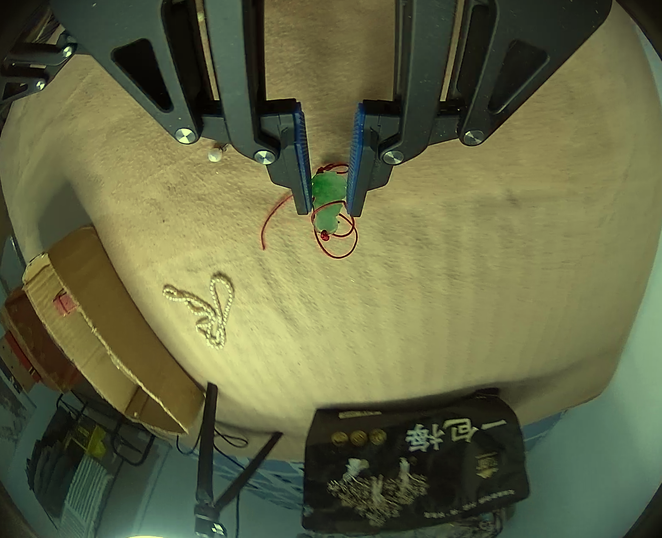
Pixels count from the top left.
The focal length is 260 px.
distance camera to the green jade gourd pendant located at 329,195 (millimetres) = 122
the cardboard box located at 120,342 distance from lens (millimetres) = 177
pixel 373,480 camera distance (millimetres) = 192
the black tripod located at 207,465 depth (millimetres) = 218
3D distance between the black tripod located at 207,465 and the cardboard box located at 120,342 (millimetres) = 175
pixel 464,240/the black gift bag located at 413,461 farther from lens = black gift bag located at 413,461
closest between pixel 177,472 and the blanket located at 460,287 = blanket located at 460,287
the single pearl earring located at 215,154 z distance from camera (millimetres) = 138
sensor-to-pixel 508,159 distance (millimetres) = 126
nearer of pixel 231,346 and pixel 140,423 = pixel 231,346
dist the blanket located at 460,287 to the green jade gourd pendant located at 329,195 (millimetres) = 120
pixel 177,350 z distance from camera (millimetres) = 245
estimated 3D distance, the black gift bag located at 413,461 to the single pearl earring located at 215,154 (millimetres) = 308
